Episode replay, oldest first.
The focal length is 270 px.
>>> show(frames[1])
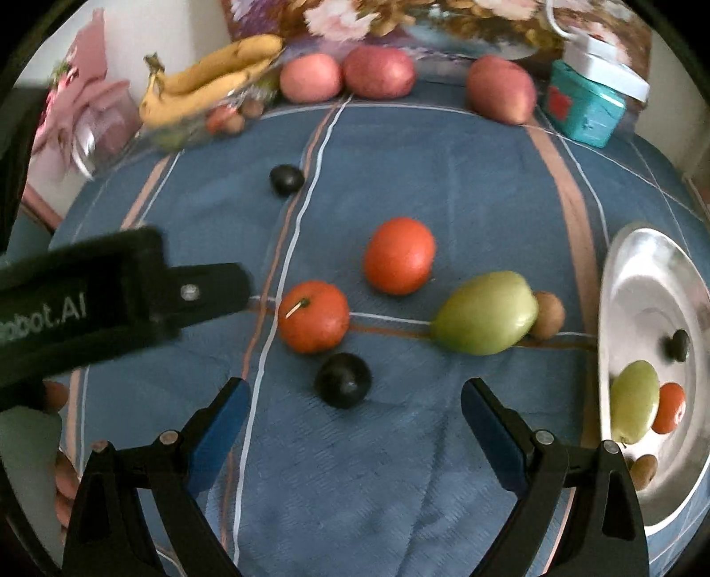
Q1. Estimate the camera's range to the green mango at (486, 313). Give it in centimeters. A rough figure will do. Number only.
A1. 11

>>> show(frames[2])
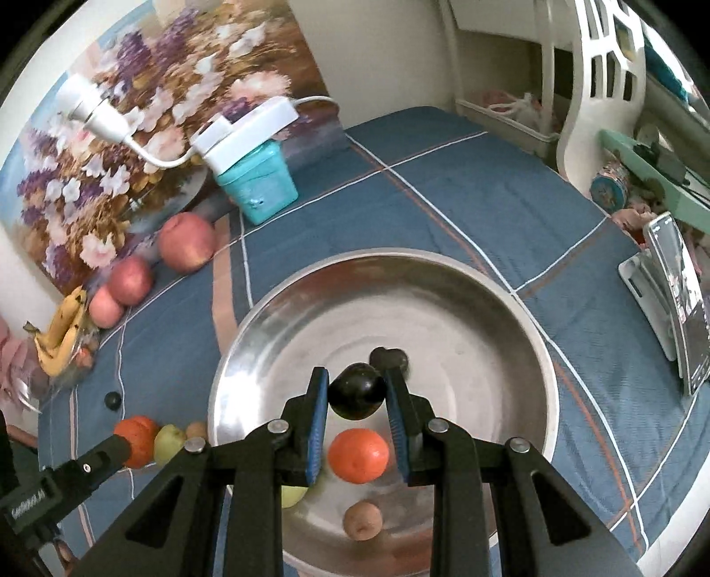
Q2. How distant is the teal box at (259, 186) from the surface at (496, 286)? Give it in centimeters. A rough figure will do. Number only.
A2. 27

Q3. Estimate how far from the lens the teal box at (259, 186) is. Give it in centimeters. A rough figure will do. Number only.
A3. 28

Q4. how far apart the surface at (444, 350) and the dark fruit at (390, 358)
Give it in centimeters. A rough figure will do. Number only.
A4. 4

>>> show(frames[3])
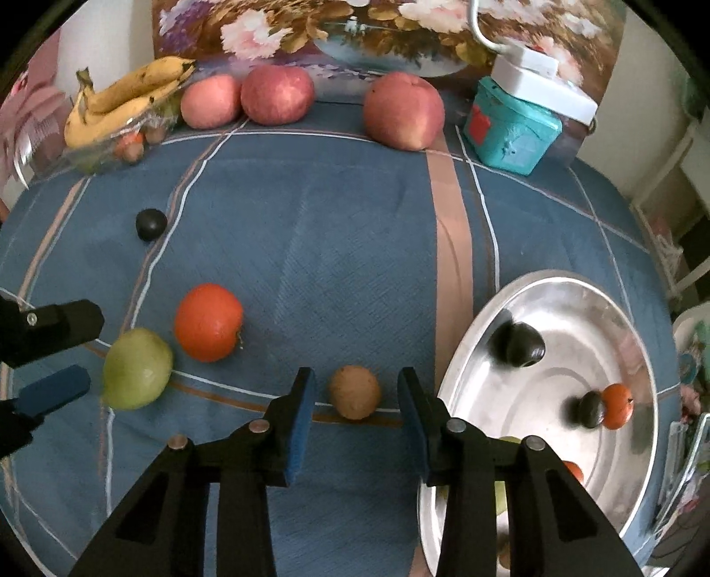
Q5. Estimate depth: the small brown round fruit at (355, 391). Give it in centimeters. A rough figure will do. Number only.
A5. 12

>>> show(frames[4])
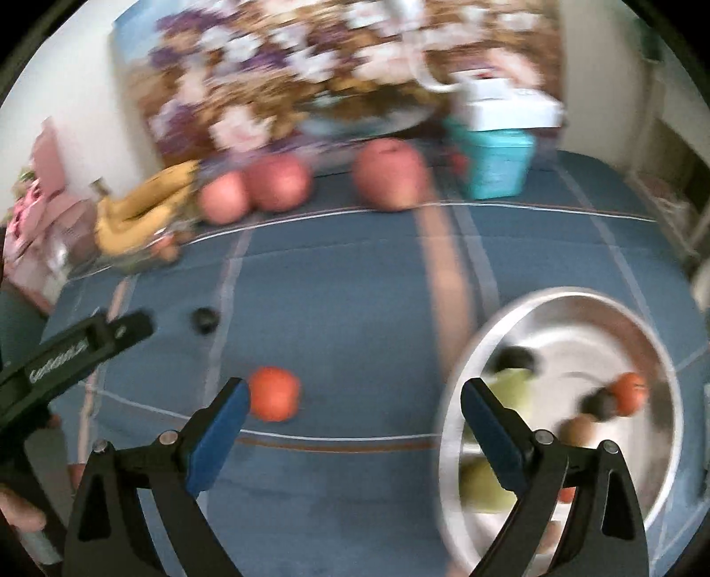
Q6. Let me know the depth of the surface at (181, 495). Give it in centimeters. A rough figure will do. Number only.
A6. 4

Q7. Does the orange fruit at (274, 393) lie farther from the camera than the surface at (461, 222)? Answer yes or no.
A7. no

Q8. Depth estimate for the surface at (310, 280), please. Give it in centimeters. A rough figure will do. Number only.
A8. 24

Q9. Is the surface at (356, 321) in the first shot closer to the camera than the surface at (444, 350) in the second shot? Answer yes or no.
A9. yes

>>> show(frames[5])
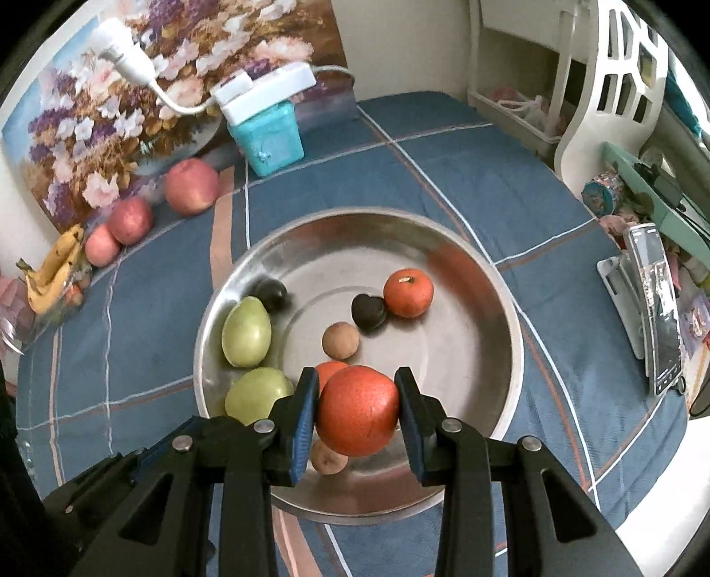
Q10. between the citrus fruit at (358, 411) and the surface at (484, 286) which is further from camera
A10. surface at (484, 286)

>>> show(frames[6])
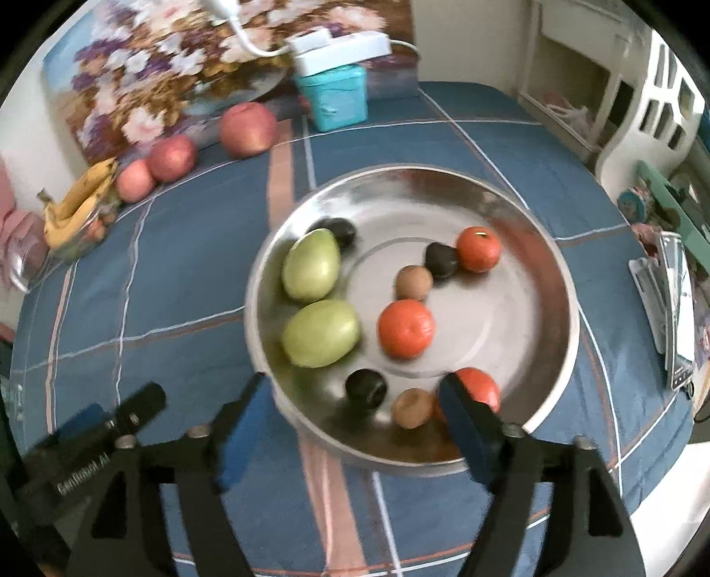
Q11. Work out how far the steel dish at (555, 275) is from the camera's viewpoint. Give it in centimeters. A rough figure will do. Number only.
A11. 16

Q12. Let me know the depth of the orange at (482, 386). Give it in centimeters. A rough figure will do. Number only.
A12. 14

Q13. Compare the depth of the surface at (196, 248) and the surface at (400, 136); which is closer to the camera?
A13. surface at (196, 248)

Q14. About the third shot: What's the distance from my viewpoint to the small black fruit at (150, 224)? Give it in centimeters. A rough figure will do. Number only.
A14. 15

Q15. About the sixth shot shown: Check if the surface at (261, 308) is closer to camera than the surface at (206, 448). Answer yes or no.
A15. no

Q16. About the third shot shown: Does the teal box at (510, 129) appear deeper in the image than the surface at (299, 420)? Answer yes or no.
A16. yes

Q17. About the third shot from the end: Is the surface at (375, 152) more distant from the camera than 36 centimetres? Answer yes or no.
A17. no

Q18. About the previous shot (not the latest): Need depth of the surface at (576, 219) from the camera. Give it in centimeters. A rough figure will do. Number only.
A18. 23

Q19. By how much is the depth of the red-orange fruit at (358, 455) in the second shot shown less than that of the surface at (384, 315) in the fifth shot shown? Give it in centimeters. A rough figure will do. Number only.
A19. 6

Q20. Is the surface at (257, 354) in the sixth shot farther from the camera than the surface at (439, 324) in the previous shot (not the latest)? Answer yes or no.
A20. no

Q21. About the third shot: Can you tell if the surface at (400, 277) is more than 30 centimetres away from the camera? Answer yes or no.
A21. no

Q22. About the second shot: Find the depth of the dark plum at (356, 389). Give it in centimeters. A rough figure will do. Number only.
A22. 11

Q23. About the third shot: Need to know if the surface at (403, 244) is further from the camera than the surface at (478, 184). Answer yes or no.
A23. no

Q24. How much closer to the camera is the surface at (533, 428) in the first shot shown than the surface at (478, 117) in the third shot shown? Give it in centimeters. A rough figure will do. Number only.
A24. 10

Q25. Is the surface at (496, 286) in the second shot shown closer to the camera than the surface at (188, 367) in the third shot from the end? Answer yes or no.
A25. yes

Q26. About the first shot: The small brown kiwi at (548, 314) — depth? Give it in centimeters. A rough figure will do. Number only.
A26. 11

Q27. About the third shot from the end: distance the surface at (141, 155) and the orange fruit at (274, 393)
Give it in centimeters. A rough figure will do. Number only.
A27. 51

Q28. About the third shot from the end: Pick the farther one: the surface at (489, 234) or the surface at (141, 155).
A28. surface at (141, 155)

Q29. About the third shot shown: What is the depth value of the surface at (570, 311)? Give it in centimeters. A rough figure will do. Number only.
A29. 15

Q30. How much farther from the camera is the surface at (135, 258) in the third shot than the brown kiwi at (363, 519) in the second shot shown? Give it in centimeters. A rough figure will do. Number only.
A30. 3

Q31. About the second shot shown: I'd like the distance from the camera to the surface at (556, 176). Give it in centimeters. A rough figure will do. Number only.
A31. 24

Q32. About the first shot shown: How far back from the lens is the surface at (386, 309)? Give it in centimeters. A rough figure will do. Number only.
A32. 15

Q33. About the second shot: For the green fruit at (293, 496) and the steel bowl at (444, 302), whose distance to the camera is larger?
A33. steel bowl

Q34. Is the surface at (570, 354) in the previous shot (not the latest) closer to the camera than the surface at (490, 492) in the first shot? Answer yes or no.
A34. no

